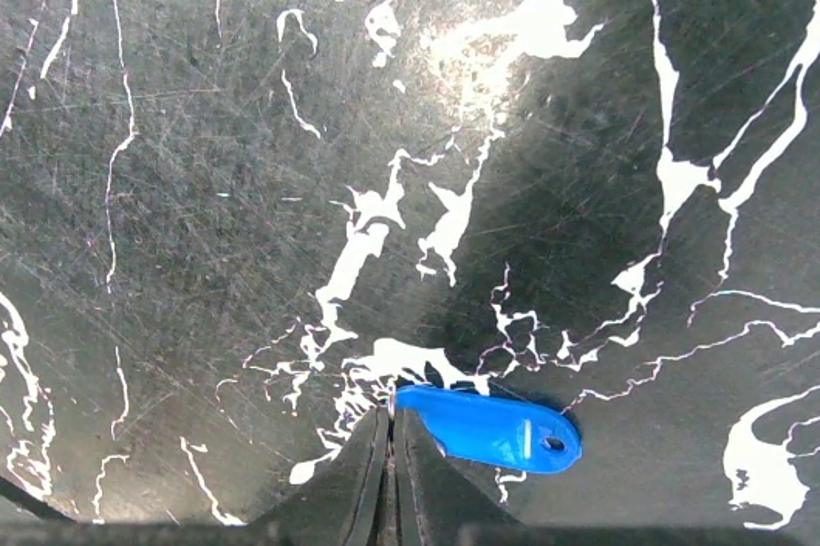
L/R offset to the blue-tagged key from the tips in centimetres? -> 2.6 cm to the right
